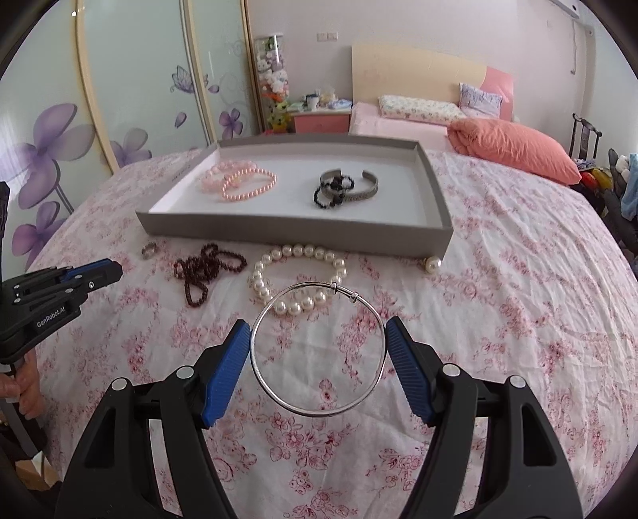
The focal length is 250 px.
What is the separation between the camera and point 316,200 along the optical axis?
9.87 inches

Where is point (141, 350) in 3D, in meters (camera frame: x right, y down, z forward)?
(-0.139, 0.071, 0.146)

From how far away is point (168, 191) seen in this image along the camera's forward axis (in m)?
0.274

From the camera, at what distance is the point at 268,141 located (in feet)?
1.144

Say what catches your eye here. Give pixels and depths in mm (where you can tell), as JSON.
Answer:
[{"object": "loose pearl earring", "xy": [433, 262], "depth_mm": 180}, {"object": "thin silver bangle", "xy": [317, 410]}]

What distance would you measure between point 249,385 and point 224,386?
6.4cm

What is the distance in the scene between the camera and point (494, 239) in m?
0.205

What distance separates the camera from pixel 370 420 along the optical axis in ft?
0.373

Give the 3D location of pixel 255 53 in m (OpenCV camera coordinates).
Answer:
(-0.544, -1.763, 1.512)

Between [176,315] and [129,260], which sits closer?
[176,315]

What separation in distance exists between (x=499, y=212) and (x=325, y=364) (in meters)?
0.262

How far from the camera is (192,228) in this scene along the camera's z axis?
22.0cm

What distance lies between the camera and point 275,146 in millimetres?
351

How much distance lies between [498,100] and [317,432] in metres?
2.433

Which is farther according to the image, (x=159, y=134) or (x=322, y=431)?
(x=159, y=134)

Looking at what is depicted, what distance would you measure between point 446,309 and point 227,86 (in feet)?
6.504

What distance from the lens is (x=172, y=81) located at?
3.026 feet

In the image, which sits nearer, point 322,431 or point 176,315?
point 322,431
